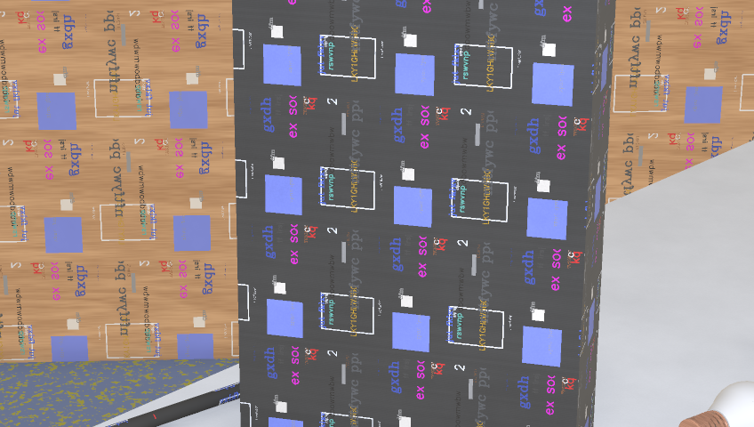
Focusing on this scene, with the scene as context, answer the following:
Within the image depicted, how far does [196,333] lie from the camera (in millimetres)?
3161

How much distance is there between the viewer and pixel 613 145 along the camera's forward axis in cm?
309.6

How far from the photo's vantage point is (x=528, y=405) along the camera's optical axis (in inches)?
29.33

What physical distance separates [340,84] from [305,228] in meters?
0.068

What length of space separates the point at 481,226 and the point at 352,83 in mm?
82

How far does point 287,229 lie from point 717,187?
1.654 ft

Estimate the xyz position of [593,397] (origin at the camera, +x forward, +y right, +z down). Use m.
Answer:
(0.798, 0.101, 0.086)

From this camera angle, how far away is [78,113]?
3014mm

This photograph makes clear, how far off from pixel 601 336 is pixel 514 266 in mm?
207

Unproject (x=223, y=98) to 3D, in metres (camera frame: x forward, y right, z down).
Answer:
(3.022, -0.272, -0.204)

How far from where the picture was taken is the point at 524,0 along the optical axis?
2.263 feet

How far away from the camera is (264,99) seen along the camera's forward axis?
733 mm

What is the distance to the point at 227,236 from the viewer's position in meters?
3.105

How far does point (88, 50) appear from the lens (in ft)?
9.772

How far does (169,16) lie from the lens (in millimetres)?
2968

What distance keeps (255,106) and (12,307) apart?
2.475m

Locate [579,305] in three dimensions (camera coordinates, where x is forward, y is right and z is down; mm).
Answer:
(724, 86, 39)

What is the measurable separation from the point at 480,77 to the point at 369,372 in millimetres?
146

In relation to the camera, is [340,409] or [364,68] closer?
[364,68]
